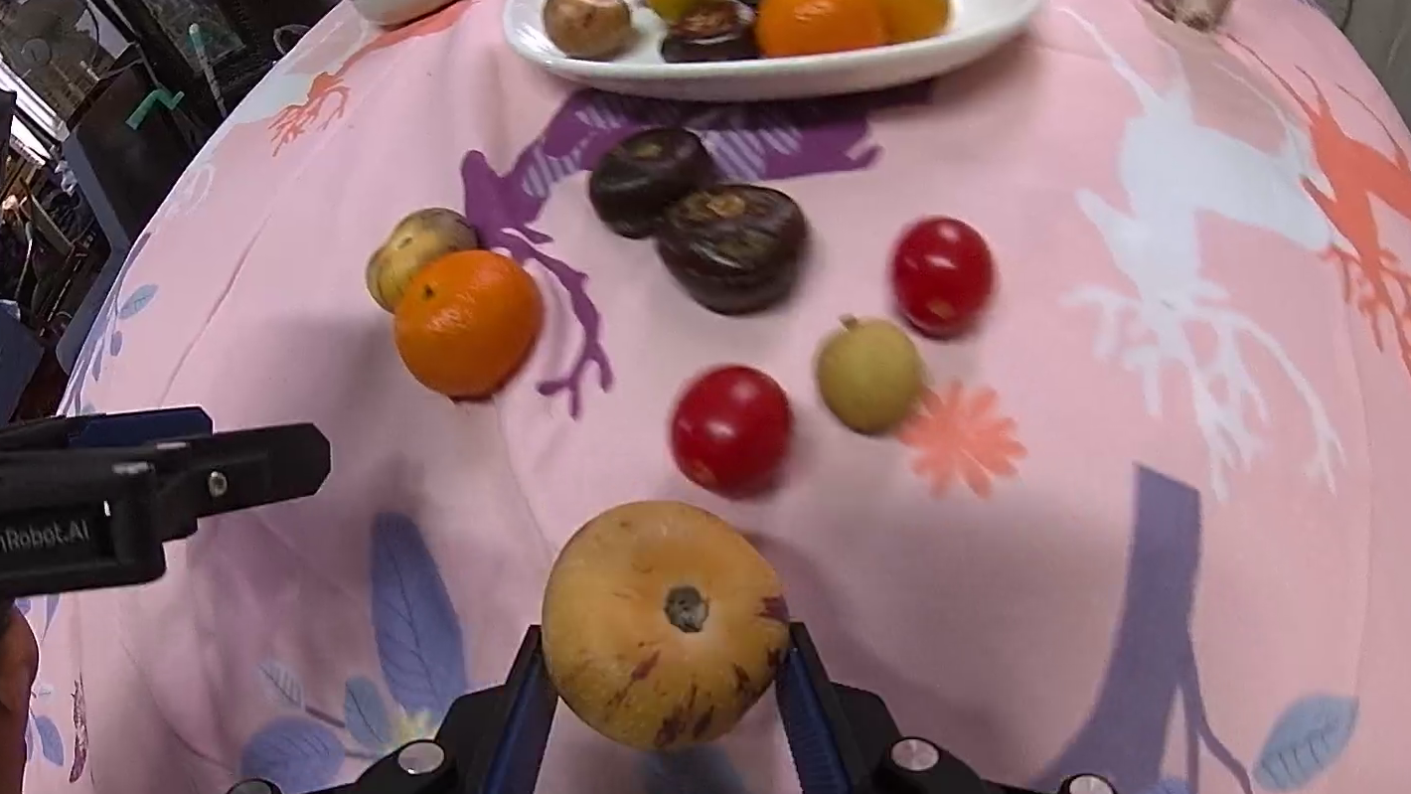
Pushing the dark chestnut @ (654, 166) to the brown fruit @ (665, 619) moves it, in depth from the camera, closer
Along the image's vertical axis, the orange @ (466, 323) is displaced from the dark chestnut in this direction: down.
toward the brown fruit @ (665, 619), the camera-relative depth direction for the orange @ (466, 323): closer
the on-screen vertical direction for getting the brown fruit @ (665, 619) to the dark chestnut is up
